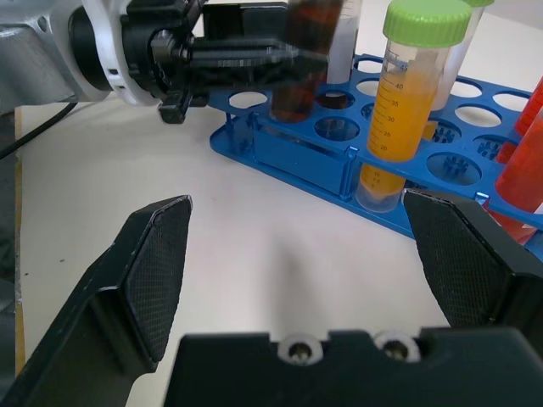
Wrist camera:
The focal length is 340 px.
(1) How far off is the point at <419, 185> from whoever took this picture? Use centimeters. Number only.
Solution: 20.0
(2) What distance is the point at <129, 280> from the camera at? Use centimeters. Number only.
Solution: 6.2
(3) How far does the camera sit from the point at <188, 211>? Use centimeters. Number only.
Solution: 10.0
